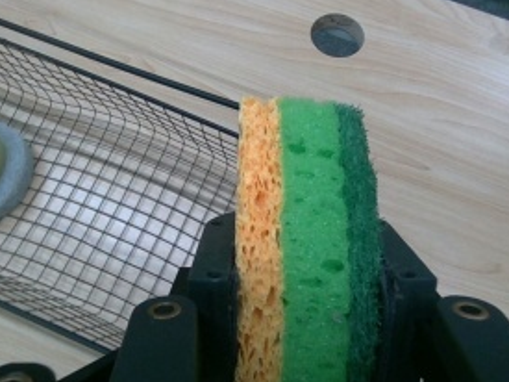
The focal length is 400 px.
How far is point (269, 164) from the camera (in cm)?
8.3
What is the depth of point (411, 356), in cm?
8.0
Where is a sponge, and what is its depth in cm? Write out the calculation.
Location: (308, 253)
Opposite edges: (237, 268), (375, 271)
Size in the image = √((375 - 237)² + (271 - 268)²) = 138 px
Physical size ≈ 2.7 cm
Distance = focal length × physical size / size in the image = 400 × 2.7 / 138 = 7.8 cm
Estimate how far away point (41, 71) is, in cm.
34.1
